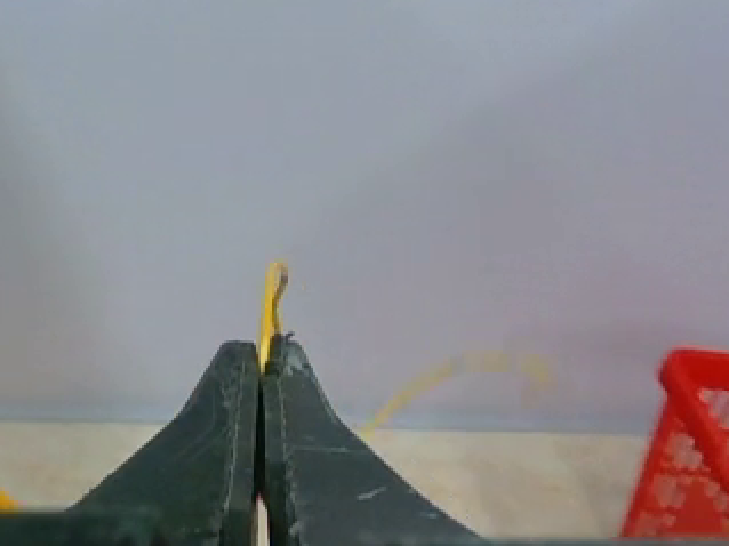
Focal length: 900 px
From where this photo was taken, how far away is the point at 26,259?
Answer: 0.796 metres
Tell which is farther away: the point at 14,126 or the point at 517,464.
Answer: the point at 517,464
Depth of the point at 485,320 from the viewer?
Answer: 0.960 metres
